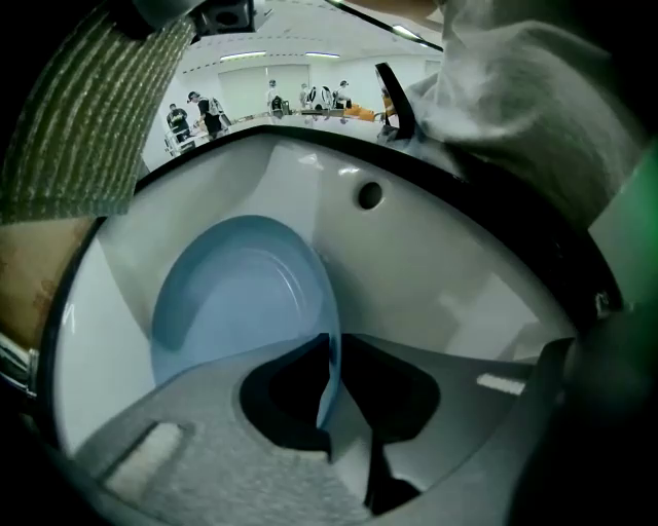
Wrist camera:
Along the viewing direction, how far away is pixel <375, 283>? -> 104 mm
Is it pixel <436, 309> or pixel <216, 287> that's farther from the camera? -> pixel <216, 287>
Estimate the camera's range to pixel <246, 132>. -> 177 mm
is pixel <399, 189> more distant from the lens than pixel <278, 157> -> no
What's the distance to pixel <241, 172> from the camera position? -> 198 mm
Measure how far pixel <216, 287> and pixel <241, 172> are from each other. -> 171 mm
Distance of pixel <246, 132> relative to pixel <375, 283>? -> 271 mm
